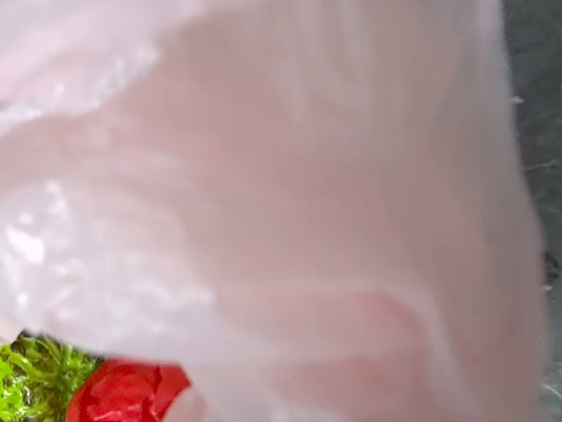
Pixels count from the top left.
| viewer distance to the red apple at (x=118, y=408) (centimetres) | 16.6 |
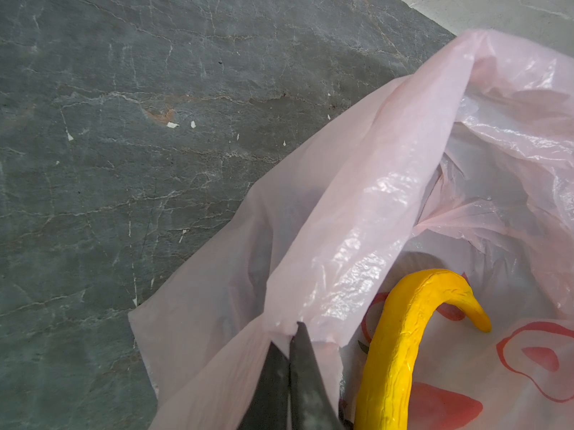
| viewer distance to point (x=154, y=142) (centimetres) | 16.7 |
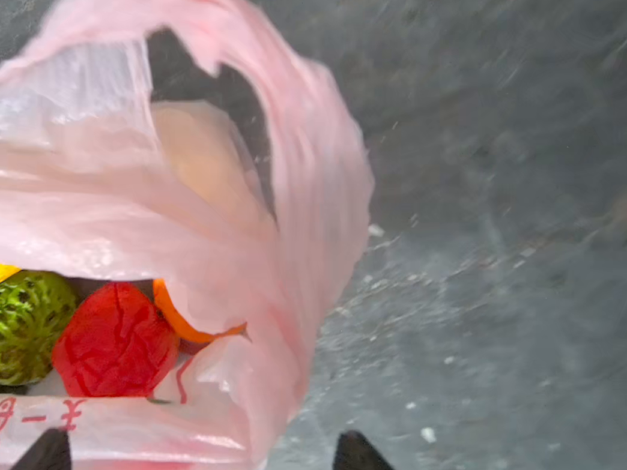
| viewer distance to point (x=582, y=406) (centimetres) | 24.2 |
